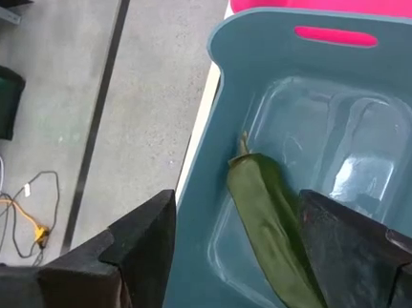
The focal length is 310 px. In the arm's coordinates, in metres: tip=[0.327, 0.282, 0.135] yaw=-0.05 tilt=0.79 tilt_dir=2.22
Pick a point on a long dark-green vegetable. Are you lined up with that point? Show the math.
Long dark-green vegetable: pixel (268, 226)
Where the gripper would land if it went straight down: (326, 214)
Gap right in the image ≈ -0.033 m
Gap up in the image ≈ -0.008 m
Image right, in the arm's axes = (cos(yaw), sin(yaw)) = (cos(-0.05), sin(-0.05)) = (0.999, -0.050)
Image up, in the arm's axes = (-sin(yaw), cos(yaw)) = (0.050, 0.999)
Move = gap right * image right + gap up * image up = -0.033 * (0.999, -0.050) + (-0.008) * (0.050, 0.999) = (-0.033, -0.006) m
New position = tip + move = (0.327, 0.282) + (-0.033, -0.006) = (0.294, 0.276) m
Distance to move = sqrt((-0.033)^2 + (-0.006)^2) = 0.034 m
Lined up (within 0.02 m)? 0.034 >= 0.02, so no
